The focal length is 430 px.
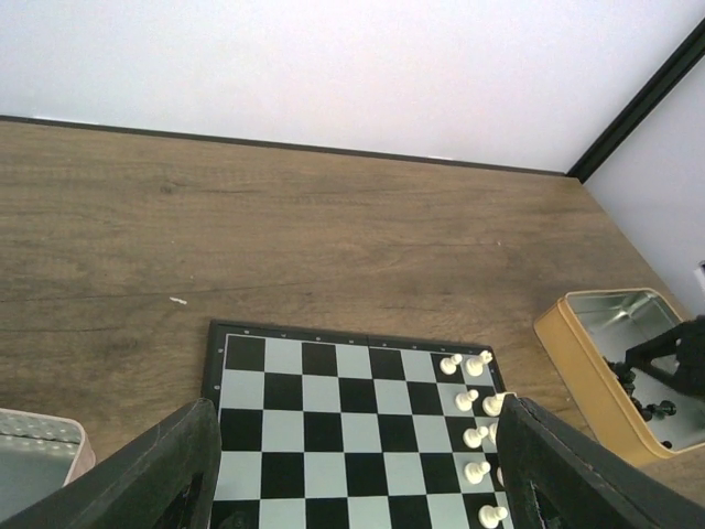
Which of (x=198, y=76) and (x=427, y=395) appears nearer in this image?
(x=427, y=395)

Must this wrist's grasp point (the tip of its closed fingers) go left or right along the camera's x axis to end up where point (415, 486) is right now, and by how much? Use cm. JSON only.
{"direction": "right", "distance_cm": 4.5}

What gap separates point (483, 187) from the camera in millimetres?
687

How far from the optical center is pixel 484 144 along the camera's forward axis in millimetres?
739

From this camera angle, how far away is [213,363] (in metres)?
0.343

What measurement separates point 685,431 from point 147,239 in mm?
625

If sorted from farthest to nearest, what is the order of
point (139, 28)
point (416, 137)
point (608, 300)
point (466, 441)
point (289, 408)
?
1. point (416, 137)
2. point (608, 300)
3. point (139, 28)
4. point (466, 441)
5. point (289, 408)

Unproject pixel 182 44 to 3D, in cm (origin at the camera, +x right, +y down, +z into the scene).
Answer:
(-19.2, -24.5, 46.9)

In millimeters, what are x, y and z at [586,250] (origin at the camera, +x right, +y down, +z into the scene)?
(360, -28, 673)

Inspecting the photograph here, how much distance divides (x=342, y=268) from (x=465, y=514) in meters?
0.259

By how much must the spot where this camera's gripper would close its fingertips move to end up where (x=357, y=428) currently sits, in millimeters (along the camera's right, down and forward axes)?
(0, 94, 253)

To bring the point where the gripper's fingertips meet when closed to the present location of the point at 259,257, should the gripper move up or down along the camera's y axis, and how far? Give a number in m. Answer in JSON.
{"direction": "up", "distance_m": 0.046}

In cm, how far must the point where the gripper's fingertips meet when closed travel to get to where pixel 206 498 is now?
3.5

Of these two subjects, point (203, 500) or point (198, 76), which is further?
point (198, 76)

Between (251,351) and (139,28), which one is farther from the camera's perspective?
(139,28)

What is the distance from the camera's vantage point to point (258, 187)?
0.513 meters

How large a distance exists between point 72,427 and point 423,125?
0.582 m

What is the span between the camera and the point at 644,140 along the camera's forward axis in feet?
2.508

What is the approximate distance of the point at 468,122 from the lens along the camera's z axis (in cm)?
68.7

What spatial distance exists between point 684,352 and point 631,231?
497 millimetres

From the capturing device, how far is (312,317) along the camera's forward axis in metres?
0.422

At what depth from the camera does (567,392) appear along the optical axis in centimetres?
47.1

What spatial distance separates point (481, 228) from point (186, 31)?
0.440 meters

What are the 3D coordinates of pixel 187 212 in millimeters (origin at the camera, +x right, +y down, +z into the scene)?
(-178, -59, 453)

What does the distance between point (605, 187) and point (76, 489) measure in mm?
953

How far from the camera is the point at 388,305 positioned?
464mm

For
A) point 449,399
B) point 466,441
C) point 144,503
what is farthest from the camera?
point 449,399
